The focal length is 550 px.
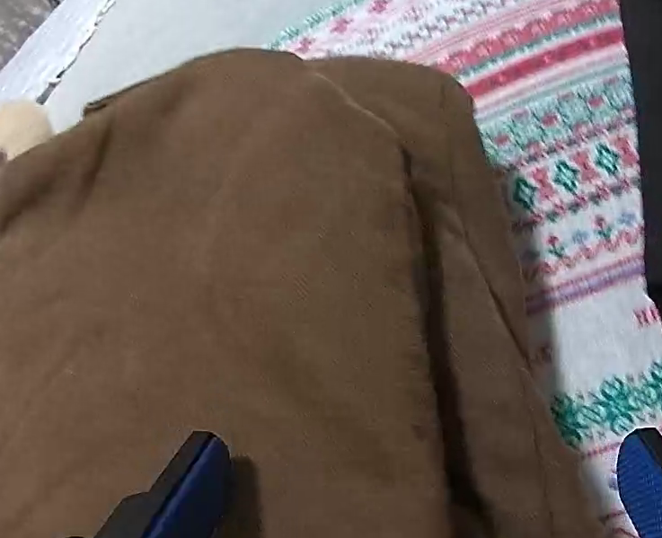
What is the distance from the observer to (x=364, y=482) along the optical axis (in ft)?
0.376

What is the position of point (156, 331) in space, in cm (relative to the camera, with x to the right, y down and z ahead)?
(-5.1, 1.8, 15.5)

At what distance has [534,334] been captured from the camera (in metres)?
0.170

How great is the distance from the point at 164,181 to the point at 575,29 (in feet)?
0.639

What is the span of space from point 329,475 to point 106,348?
0.285ft

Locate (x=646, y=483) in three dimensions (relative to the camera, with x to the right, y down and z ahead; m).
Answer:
(0.061, 0.043, 0.091)

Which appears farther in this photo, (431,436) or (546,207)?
(546,207)

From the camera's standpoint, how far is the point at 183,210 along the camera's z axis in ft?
0.537

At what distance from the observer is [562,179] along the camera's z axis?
0.625ft

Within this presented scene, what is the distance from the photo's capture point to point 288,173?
0.477ft

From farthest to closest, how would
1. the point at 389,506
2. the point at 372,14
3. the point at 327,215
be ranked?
1. the point at 372,14
2. the point at 327,215
3. the point at 389,506

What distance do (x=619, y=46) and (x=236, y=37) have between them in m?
0.304

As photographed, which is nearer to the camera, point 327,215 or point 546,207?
point 327,215

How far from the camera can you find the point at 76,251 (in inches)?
7.33

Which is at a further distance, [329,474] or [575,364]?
[575,364]

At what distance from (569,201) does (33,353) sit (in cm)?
20.3

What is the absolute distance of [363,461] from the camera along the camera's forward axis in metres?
0.117

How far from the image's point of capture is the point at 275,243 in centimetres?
14.1

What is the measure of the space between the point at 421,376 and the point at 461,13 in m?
0.230

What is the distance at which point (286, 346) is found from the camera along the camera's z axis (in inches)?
5.18

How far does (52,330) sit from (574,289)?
18.1cm

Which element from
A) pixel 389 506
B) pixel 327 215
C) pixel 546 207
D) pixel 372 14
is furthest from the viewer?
pixel 372 14

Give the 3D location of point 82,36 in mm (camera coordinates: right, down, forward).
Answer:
(-409, -364, 765)
